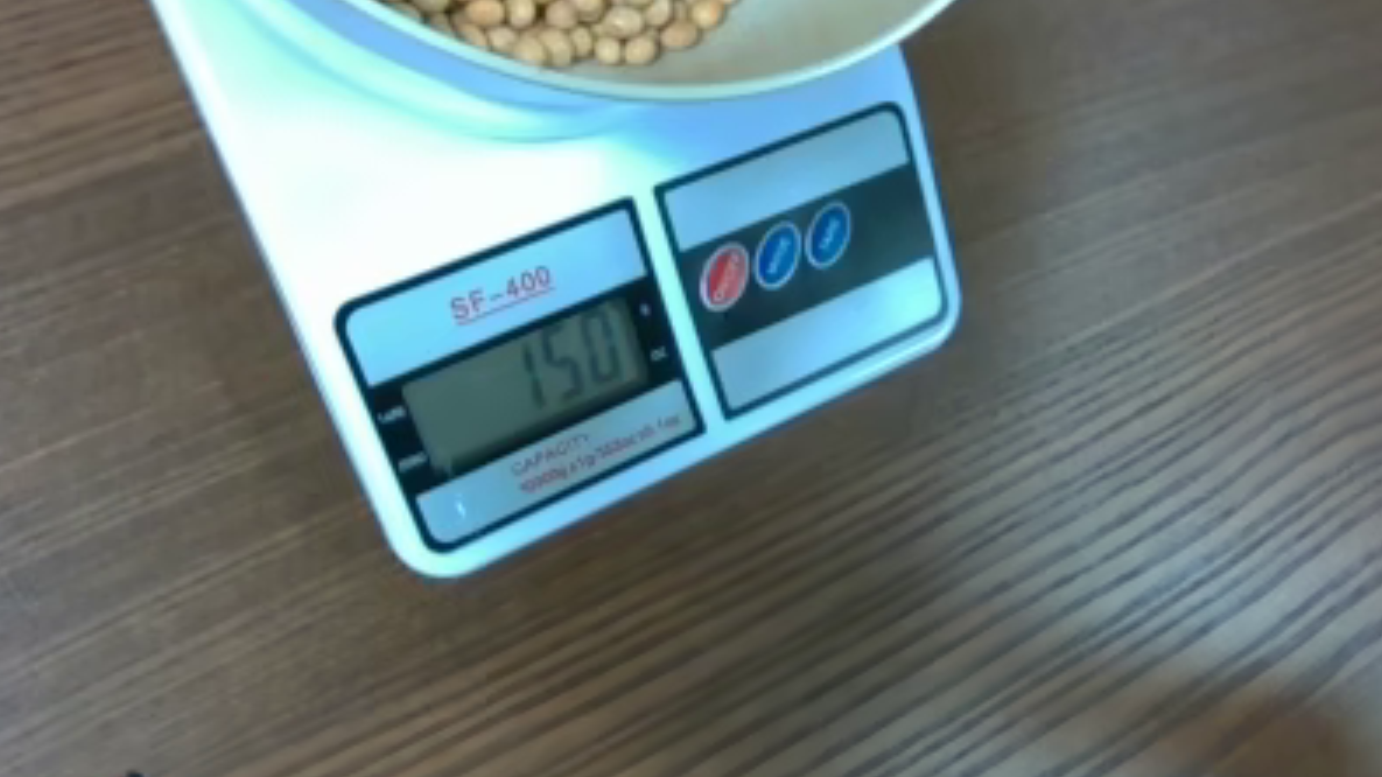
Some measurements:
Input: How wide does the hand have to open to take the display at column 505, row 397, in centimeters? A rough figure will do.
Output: Approximately 2 cm.
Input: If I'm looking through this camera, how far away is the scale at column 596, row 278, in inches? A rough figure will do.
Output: 10 in.
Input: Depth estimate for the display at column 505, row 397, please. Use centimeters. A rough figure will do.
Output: It's roughly 24 cm from the lens.
